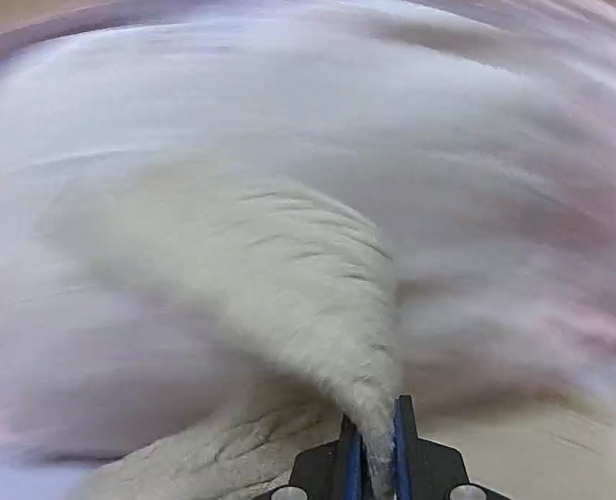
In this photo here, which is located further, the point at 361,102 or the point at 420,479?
the point at 361,102

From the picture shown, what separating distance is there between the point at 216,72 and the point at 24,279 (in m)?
0.181

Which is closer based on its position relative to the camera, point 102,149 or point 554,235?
point 102,149

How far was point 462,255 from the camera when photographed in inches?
10.89

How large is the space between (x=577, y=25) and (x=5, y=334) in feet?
1.722

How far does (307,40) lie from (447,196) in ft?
0.460

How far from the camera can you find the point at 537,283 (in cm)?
29.3

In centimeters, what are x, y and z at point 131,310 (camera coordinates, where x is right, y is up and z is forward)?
(-10.7, -3.4, 25.3)

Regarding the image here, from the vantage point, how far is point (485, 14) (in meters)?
0.299

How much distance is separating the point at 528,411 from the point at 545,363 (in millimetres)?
39

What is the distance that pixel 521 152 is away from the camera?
284 millimetres

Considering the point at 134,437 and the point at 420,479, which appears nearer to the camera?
the point at 420,479

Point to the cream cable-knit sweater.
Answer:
[301,277]

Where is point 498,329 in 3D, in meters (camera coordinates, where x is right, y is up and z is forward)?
(0.130, -0.054, 0.282)

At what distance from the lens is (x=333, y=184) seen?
0.861 ft

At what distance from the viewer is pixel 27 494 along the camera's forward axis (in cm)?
24.1

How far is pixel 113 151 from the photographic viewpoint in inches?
9.45

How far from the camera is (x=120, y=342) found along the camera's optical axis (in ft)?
0.834
